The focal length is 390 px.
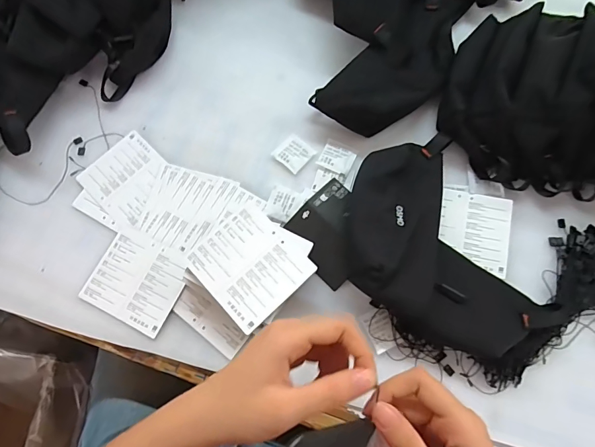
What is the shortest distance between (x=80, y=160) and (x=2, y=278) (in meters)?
0.16

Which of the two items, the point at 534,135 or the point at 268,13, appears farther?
the point at 268,13

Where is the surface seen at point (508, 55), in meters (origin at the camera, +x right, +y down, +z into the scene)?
(0.233, -0.186, 0.428)

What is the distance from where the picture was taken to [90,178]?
1.540ft

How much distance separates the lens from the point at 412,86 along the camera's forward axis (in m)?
0.45

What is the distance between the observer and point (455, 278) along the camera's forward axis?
381 millimetres

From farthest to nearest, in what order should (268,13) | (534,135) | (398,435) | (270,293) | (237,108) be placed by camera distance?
1. (268,13)
2. (237,108)
3. (534,135)
4. (270,293)
5. (398,435)

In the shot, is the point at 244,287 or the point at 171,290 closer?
the point at 244,287

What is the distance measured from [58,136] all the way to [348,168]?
0.36 m

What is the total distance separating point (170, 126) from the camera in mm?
493

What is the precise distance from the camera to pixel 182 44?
20.98 inches

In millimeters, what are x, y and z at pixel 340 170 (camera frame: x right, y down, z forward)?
(50, -63, 456)

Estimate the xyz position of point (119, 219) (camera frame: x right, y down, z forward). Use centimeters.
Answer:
(-20.7, -0.4, 45.1)

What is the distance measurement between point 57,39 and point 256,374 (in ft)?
1.53

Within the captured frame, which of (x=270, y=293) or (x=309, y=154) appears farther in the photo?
(x=309, y=154)

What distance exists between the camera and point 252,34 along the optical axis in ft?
1.77

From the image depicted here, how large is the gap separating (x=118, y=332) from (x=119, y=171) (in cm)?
19.1

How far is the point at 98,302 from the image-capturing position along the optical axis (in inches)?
16.59

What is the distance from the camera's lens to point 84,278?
429mm

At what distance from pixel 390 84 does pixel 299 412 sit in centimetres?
36.2

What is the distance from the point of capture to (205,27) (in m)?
0.54

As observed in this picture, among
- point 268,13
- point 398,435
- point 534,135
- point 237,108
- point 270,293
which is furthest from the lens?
point 268,13

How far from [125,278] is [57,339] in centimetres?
28.8
